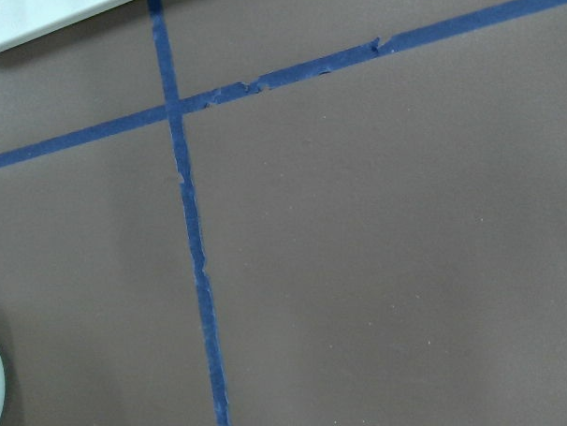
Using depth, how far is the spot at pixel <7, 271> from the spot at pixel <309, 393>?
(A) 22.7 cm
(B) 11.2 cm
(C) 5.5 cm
(A) 22.7 cm

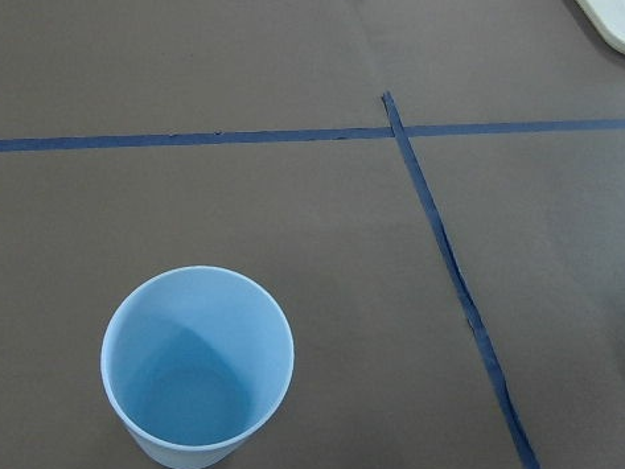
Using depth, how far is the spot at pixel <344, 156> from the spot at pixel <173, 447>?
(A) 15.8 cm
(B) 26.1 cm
(B) 26.1 cm

